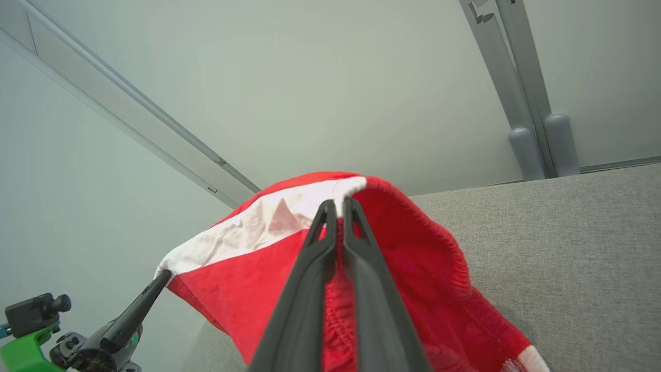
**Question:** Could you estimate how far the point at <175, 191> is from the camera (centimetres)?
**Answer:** 86.6cm, roughly.

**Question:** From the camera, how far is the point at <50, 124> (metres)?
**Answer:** That's 0.673m.

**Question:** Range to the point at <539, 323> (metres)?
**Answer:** It's roughly 0.195m from the lens.

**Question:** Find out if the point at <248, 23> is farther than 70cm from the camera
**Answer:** No

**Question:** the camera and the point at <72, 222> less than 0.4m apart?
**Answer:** No

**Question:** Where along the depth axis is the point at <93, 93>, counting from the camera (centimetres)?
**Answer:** Somewhere near 75.5cm.

